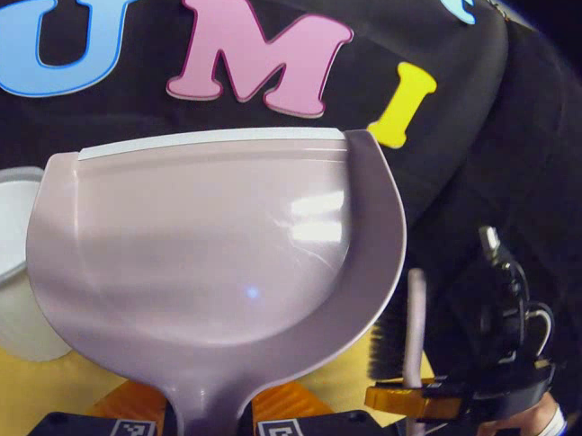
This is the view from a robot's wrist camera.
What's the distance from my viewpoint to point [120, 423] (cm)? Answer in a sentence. The range from the camera to point [120, 423] is 5.1 centimeters.
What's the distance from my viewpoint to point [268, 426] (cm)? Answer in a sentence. The range from the camera to point [268, 426] is 6.3 centimeters.
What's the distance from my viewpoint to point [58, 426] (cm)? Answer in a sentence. The range from the camera to point [58, 426] is 3.9 centimeters.
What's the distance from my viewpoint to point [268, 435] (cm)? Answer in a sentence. The range from the camera to point [268, 435] is 5.9 centimeters.
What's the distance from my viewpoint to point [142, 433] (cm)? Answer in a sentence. The range from the camera to point [142, 433] is 5.0 centimeters.
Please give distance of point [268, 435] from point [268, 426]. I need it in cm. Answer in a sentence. The Euclidean distance from point [268, 435] to point [268, 426] measures 0.5 centimeters.
